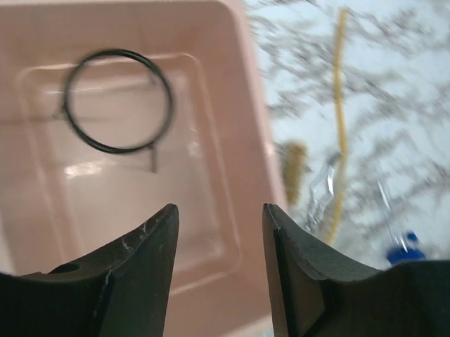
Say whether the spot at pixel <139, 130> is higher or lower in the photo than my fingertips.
higher
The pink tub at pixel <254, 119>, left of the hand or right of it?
right
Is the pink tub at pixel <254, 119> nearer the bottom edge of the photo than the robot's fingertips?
no
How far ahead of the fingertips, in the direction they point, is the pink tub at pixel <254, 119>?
123 mm
